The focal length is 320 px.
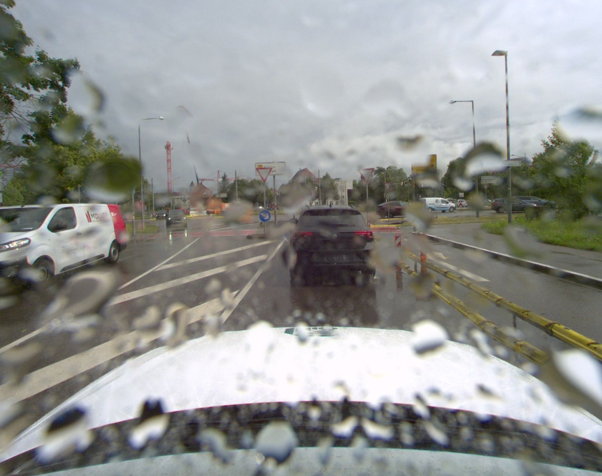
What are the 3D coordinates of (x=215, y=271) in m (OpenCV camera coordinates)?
(-2.05, 0.76, 7.86)

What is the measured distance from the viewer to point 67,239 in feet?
26.1

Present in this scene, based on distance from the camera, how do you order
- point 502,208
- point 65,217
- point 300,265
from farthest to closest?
1. point 502,208
2. point 65,217
3. point 300,265

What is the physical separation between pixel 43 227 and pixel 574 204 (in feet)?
75.9

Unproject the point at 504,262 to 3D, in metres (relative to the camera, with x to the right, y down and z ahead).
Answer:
(5.07, 0.59, 8.14)

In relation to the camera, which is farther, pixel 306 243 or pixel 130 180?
pixel 130 180

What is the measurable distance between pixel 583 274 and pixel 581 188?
14718 millimetres

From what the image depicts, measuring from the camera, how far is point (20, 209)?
27.3ft

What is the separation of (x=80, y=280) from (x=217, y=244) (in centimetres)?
610

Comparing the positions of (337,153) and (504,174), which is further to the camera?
(504,174)

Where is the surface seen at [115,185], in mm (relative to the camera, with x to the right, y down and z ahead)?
(-17798, -4988, 30984)

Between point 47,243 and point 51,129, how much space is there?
14.6 meters

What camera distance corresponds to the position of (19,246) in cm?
706

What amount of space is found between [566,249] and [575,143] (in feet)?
44.4

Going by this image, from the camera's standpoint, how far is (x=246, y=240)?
15.4 metres

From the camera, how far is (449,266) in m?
8.01

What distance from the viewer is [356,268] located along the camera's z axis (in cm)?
624

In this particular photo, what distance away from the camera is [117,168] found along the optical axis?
3047 cm

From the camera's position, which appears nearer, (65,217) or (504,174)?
(65,217)

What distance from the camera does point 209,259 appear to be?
9.80 metres

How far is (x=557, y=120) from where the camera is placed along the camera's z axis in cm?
1866

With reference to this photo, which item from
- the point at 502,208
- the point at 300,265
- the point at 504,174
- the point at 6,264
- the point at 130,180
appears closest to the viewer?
the point at 300,265

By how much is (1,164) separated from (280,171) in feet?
42.8
